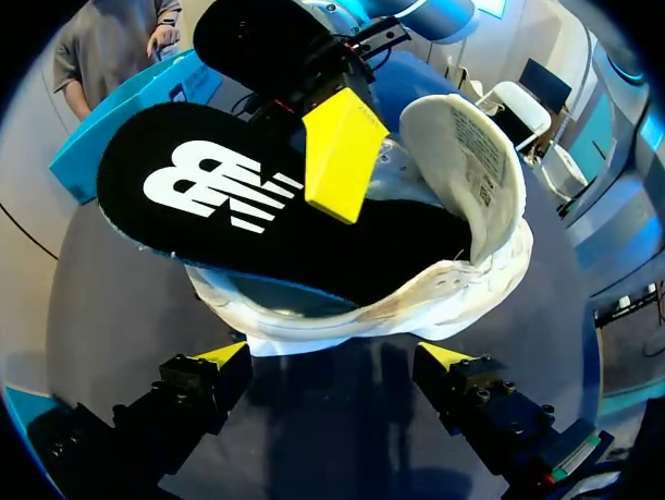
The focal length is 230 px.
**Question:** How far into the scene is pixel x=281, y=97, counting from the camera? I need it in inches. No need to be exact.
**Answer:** 4 inches

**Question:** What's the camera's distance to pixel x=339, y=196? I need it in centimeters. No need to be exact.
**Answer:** 7 centimeters

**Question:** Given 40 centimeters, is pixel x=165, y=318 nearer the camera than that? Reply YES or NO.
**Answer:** YES

